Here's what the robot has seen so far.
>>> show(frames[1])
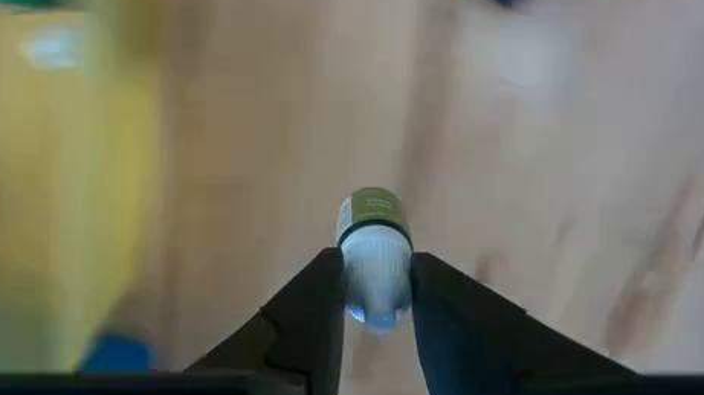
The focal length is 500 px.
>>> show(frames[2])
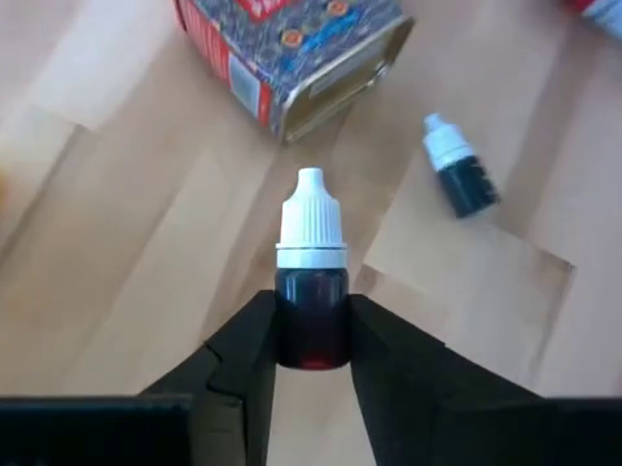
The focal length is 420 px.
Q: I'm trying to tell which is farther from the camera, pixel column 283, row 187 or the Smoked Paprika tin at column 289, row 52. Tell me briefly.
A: Pixel column 283, row 187 is the more distant one.
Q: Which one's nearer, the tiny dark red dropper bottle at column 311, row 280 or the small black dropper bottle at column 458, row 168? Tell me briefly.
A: Looks like the tiny dark red dropper bottle.
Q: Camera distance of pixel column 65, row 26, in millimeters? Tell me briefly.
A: I'd say 195 millimetres.
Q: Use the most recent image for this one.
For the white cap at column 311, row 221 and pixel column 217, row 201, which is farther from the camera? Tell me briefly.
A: Pixel column 217, row 201, I'd say.
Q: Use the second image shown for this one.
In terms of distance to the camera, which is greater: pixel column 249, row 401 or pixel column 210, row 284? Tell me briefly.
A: Pixel column 210, row 284 is the more distant one.
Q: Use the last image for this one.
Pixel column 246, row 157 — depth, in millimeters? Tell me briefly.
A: About 193 millimetres from the camera.
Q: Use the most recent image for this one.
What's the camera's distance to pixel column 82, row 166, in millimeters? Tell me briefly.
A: About 182 millimetres from the camera.
